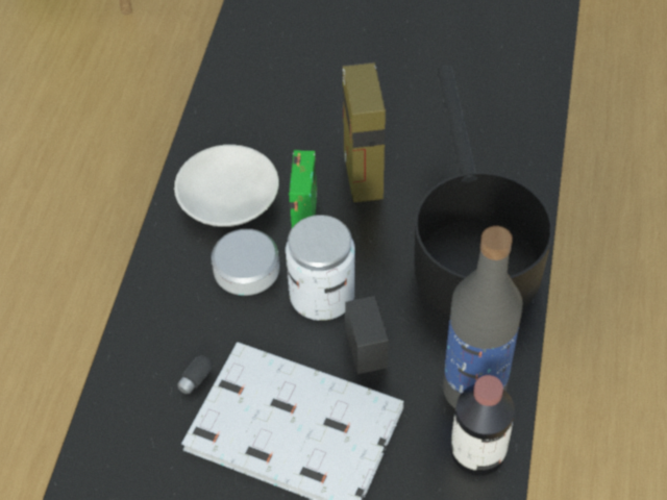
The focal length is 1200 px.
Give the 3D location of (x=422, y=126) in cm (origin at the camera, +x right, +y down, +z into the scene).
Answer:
(12.6, -17.5, 170.7)

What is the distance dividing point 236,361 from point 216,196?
0.272 metres

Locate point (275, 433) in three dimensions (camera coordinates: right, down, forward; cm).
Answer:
(-6.7, 21.4, 140.5)

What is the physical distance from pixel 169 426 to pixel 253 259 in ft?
0.786

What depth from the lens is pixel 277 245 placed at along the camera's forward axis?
158.8 centimetres

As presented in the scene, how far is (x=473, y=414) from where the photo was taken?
4.269 feet

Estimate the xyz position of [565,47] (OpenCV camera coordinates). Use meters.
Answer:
(0.347, -0.303, 1.796)

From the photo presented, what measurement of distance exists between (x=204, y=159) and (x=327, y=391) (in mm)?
399

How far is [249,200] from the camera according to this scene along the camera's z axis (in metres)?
1.628

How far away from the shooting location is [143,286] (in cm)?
155.2

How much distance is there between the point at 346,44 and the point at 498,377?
0.652m

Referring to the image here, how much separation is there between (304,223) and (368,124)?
0.509 feet

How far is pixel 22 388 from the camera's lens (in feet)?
7.848

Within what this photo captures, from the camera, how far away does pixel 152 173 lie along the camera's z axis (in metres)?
2.714

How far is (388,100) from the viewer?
68.44 inches

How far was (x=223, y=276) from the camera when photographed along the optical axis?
4.989 feet

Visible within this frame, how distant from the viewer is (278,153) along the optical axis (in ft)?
5.519

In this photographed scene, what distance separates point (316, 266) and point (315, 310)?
3.63 inches
